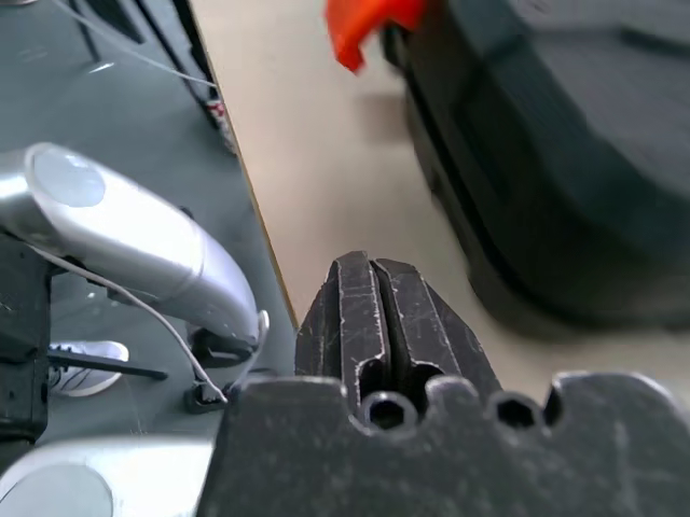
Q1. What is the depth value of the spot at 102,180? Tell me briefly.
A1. Around 36.0 cm.

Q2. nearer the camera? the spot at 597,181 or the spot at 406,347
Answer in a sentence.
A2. The nearer one is the spot at 406,347.

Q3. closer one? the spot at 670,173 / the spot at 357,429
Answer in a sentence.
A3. That would be the spot at 357,429.

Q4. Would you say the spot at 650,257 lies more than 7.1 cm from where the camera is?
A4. yes

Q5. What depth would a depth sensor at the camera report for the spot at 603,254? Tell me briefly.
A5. Looks like 10.5 cm.

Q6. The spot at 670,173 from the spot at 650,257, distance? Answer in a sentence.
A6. It's about 2.0 cm.

